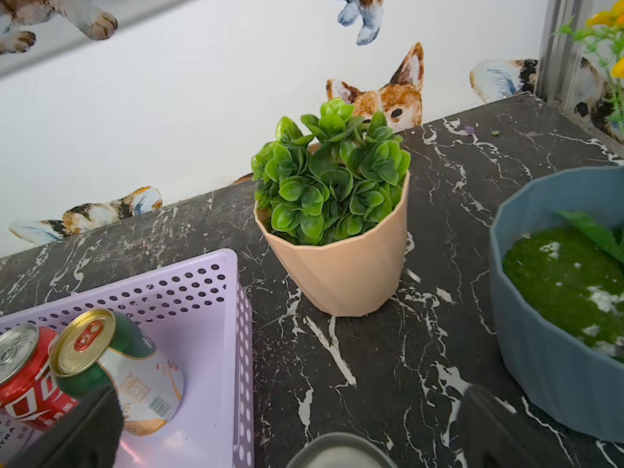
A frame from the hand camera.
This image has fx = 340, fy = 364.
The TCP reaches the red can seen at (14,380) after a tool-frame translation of 22.4 cm left, 15.2 cm down and 12.5 cm forward.
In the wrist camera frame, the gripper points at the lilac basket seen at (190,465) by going down.
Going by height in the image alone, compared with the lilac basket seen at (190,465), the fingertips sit higher.
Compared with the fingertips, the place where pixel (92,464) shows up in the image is lower.
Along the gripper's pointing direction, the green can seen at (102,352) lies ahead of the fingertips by 12.6 cm.
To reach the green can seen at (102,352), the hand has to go left.
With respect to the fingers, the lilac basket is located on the left.
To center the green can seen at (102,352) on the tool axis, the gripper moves 14.6 cm left and 12.3 cm down.
